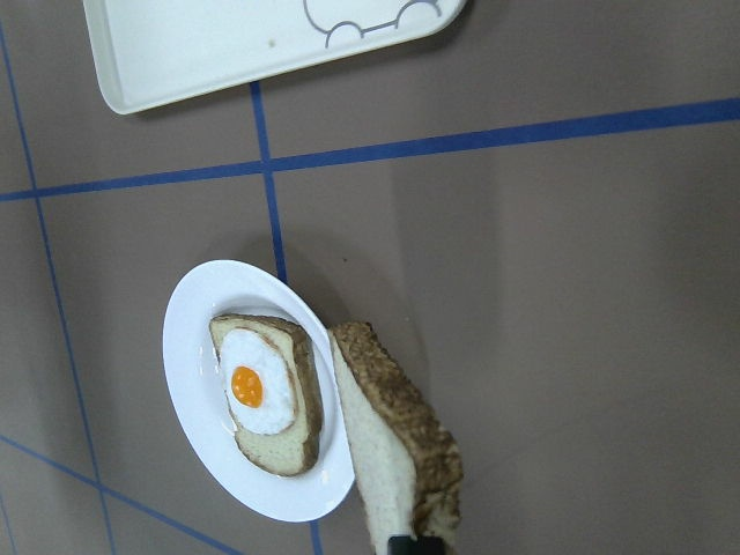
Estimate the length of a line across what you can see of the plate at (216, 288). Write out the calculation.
Actual span: about 22.5 cm
Opposite edges: (229, 260), (277, 518)
Apparent span = sqrt((277 - 229)^2 + (518 - 260)^2) = 262 px
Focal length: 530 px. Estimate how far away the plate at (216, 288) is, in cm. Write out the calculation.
Depth = focal length * actual span / apparent span = 530 * 22.5 / 262 = 45.5 cm
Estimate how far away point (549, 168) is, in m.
0.298
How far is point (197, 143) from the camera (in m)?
0.463
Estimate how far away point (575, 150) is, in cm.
28.8
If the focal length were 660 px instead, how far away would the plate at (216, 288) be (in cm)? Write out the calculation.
Depth = focal length * actual span / apparent span = 660 * 22.5 / 262 = 56.7 cm
